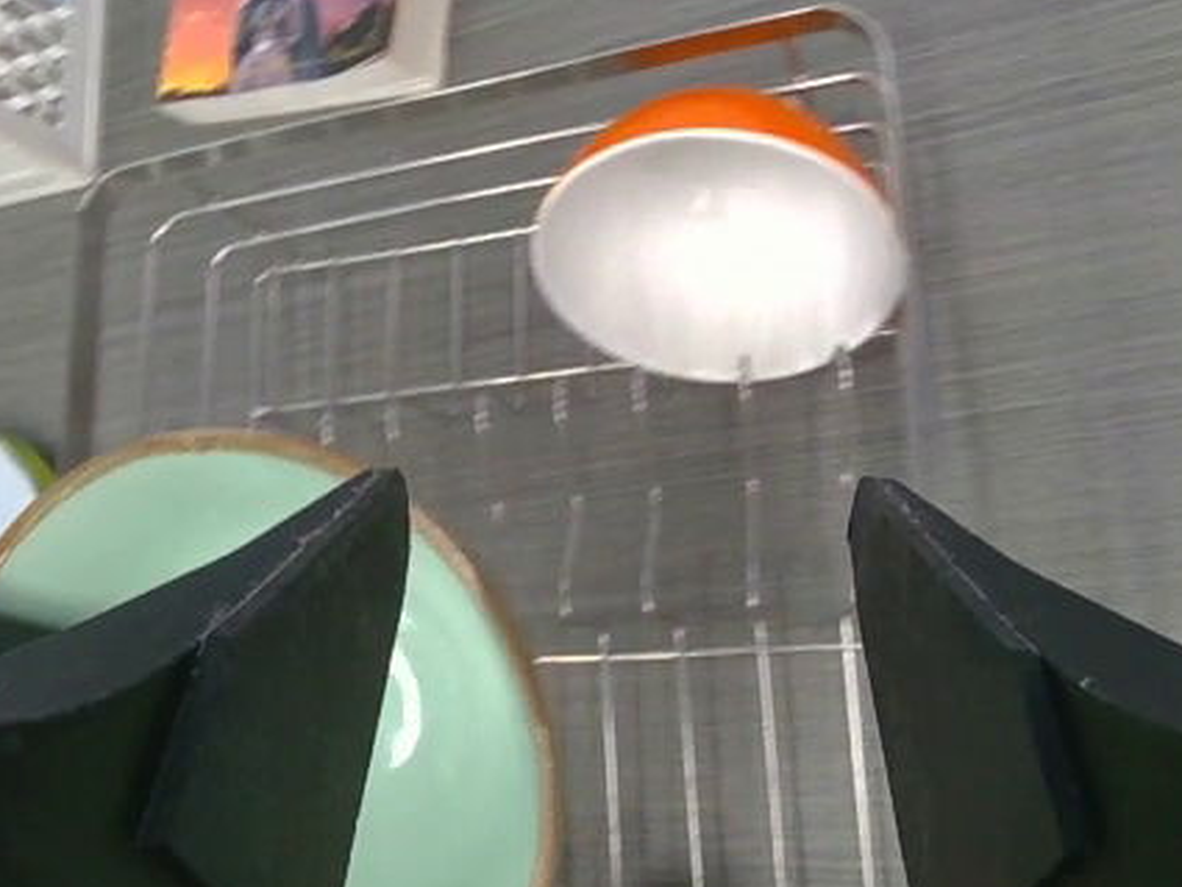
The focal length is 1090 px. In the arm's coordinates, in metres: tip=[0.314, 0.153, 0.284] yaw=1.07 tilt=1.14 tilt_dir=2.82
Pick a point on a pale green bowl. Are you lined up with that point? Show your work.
Pale green bowl: at (457, 832)
Where the gripper would land, going straight down: (910, 576)
Gap right in the image ≈ -0.048 m
Gap up in the image ≈ -0.054 m
Image right, in the arm's axes = (cos(yaw), sin(yaw)) = (cos(1.07), sin(1.07)) = (0.480, 0.877)
Image up, in the arm's axes = (-sin(yaw), cos(yaw)) = (-0.877, 0.480)
Move = gap right × image right + gap up × image up = -0.048 × (0.480, 0.877) + (-0.054) × (-0.877, 0.480) = (0.024, -0.068) m
Target = tip + move = (0.314, 0.153) + (0.024, -0.068) = (0.338, 0.085) m
Length of the move = √(0.024² + (-0.068)²) = 0.072 m
Lined up (within 0.02 m)? 0.072 ≥ 0.02, so no
